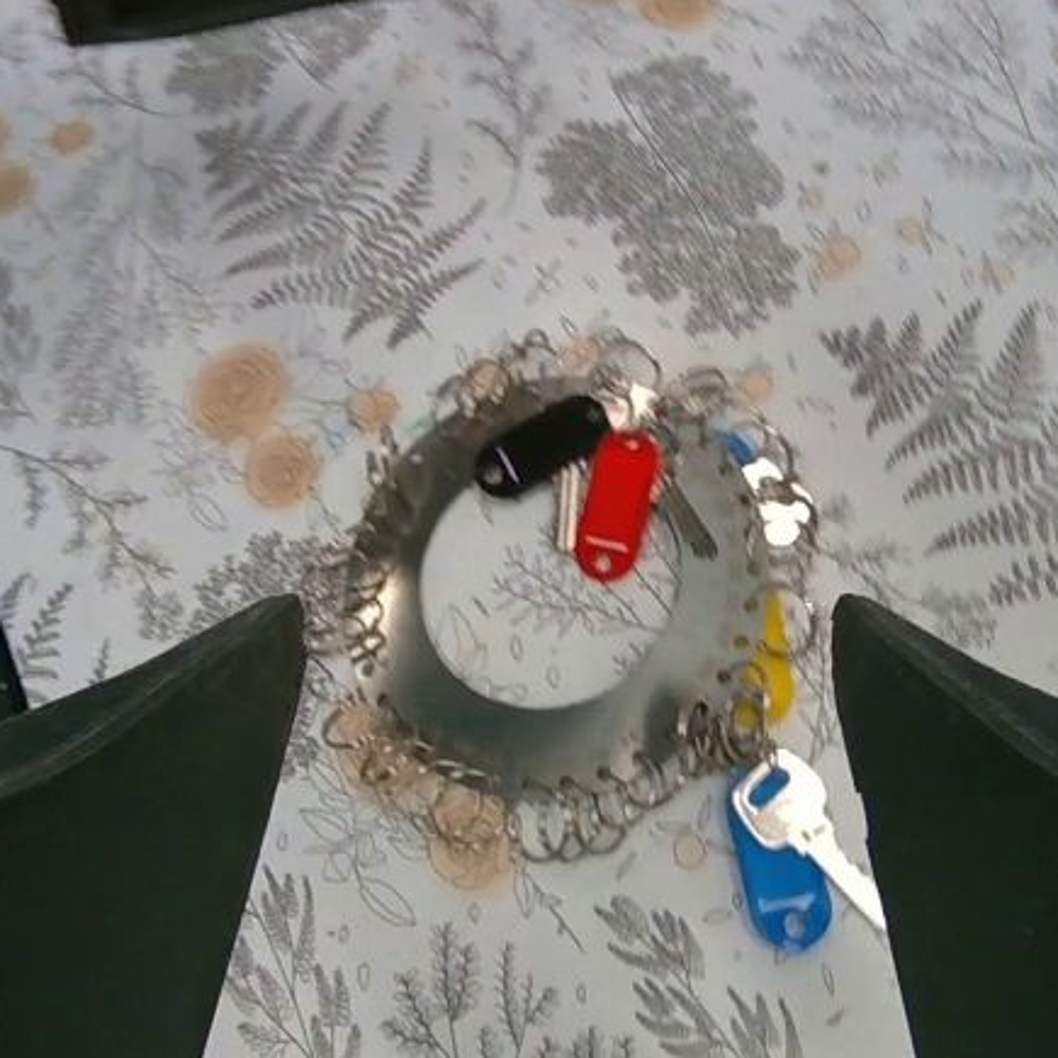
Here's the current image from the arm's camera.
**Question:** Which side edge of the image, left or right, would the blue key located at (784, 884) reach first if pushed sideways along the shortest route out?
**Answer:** right

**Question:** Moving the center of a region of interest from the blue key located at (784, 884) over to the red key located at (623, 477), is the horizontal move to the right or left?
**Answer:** left

